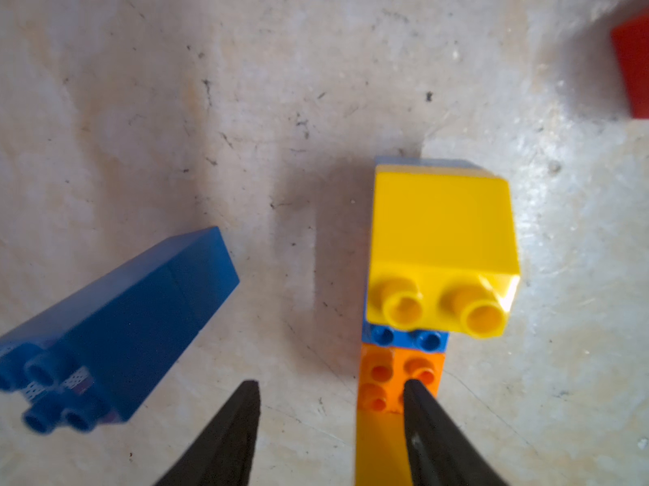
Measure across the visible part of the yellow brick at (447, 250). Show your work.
Physical size ≈ 3.1 cm
Edges: (371, 245), (517, 255)
Apparent size = sqrt((517 - 371)^2 + (255 - 245)^2) = 146 px
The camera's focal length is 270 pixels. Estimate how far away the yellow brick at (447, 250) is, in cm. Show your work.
Depth = focal length * physical size / apparent size = 270 * 3.1 / 146 = 5.7 cm
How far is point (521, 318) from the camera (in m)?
0.133
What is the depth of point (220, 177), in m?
0.128
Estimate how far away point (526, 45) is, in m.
0.094
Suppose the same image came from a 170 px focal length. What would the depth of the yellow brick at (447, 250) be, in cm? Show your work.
Depth = focal length * physical size / apparent size = 170 * 3.1 / 146 = 3.6 cm
